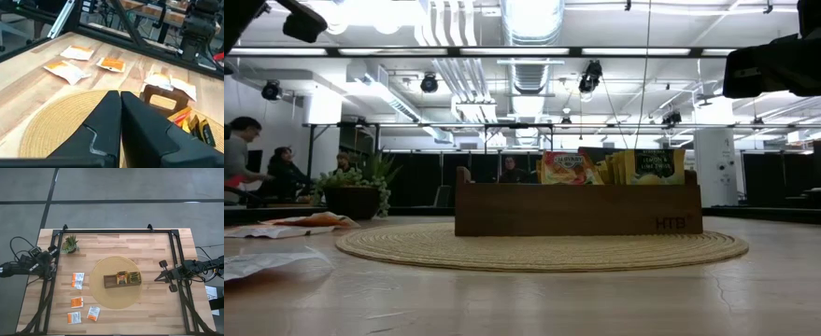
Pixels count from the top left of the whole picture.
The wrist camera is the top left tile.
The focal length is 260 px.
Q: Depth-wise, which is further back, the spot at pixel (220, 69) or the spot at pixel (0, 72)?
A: The spot at pixel (220, 69).
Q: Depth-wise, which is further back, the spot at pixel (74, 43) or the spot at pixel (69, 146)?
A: The spot at pixel (74, 43).
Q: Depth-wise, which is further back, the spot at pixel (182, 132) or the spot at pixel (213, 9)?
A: The spot at pixel (213, 9).
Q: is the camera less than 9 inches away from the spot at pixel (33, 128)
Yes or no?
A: No.
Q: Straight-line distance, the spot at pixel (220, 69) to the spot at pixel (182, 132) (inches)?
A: 28.8 inches.
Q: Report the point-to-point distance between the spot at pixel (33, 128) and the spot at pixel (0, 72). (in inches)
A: 6.8 inches.
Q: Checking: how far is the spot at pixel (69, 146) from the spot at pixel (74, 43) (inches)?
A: 26.3 inches.
